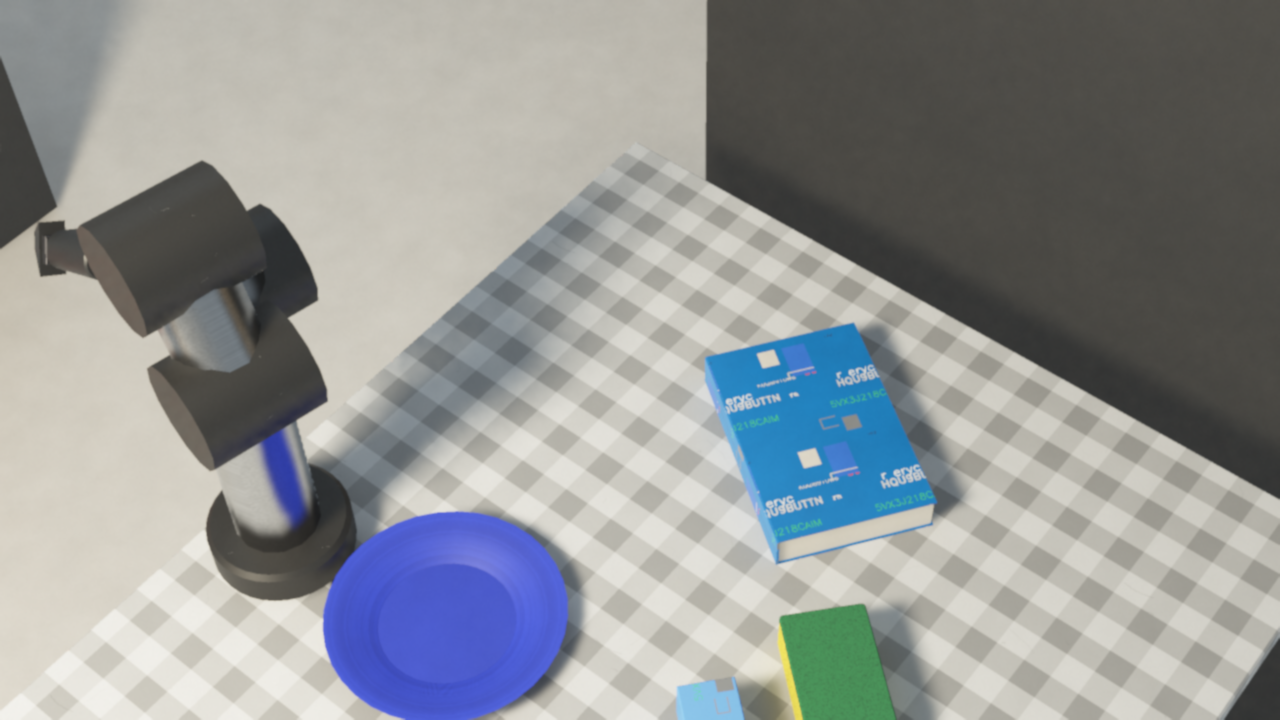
The book @ 818,443 sits 1.5 m from the camera.
The distance between the lens and the plate @ 445,616 is 1.4 m.
